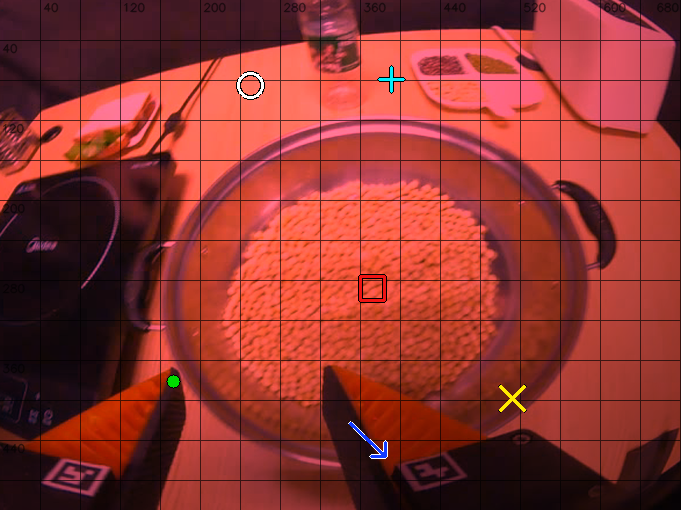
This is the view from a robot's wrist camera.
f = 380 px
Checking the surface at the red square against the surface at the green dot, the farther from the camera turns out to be the surface at the red square.
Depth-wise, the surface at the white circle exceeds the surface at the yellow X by 30 cm.
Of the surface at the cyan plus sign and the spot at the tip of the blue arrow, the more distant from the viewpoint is the surface at the cyan plus sign.
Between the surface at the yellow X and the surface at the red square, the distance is 14 cm.
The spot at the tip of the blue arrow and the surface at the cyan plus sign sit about 50 cm from each other.
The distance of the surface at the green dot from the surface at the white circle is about 51 cm.
